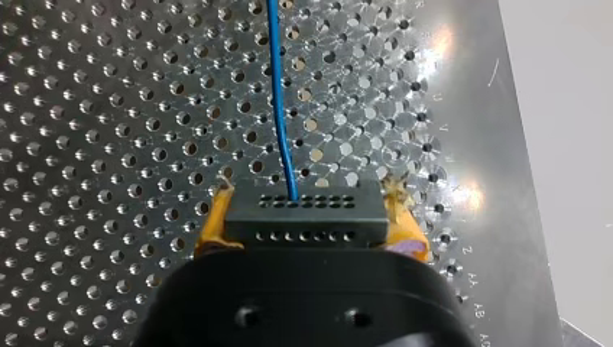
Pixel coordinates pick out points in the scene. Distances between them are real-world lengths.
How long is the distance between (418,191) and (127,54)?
8.68 inches

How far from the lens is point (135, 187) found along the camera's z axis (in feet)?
0.976

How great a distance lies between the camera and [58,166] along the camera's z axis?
297mm

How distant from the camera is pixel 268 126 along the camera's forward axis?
0.293m

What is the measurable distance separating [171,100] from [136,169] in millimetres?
53

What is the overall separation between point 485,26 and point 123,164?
26.2cm

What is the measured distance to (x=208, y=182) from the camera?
29.1 cm

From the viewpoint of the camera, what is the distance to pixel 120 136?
298 millimetres

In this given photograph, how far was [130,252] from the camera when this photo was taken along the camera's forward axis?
295 mm

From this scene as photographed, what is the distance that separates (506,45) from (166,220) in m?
0.258

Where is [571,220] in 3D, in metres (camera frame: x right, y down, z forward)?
(0.182, 0.024, 0.303)

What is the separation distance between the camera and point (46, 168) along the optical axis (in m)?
0.298

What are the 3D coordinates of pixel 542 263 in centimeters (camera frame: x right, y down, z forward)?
(15.7, 5.2, 29.4)

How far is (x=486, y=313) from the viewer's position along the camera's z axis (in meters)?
0.295
